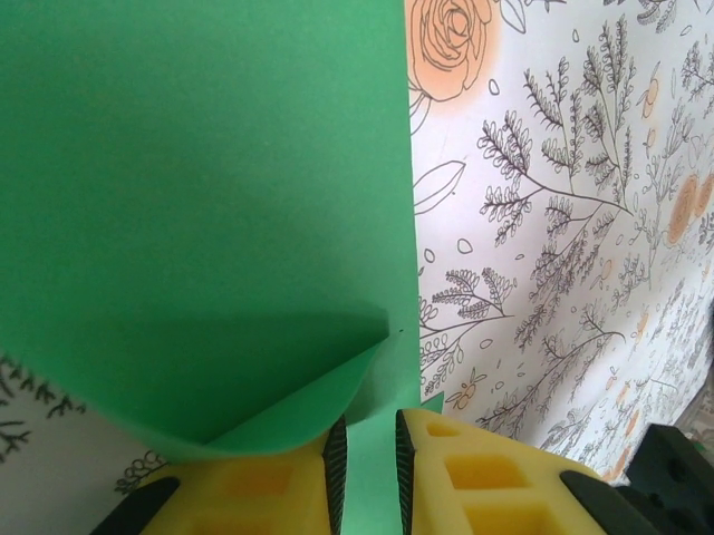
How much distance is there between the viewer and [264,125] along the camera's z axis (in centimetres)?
6.4

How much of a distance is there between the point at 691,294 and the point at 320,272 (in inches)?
13.75

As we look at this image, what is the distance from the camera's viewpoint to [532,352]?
0.506ft

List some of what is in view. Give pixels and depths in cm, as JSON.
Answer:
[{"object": "paper", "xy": [201, 201], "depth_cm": 6.0}]

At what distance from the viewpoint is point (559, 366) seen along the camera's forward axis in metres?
0.18

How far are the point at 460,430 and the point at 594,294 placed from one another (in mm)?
131

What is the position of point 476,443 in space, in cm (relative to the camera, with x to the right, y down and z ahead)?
(2.0, 2.9, 7.3)

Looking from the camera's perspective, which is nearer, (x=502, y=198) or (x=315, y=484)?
(x=315, y=484)

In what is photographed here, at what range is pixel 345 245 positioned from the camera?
0.264 ft

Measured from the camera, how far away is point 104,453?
0.06m

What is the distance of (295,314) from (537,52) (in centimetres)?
8.6

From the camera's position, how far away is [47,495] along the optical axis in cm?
5.9

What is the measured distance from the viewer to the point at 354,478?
102 mm

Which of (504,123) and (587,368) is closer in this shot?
(504,123)

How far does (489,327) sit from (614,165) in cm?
8.2

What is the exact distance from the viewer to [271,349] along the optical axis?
0.08 metres

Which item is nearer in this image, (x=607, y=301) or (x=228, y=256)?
(x=228, y=256)

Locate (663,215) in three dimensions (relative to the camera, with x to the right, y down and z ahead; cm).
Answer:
(15.0, -2.6, 21.4)
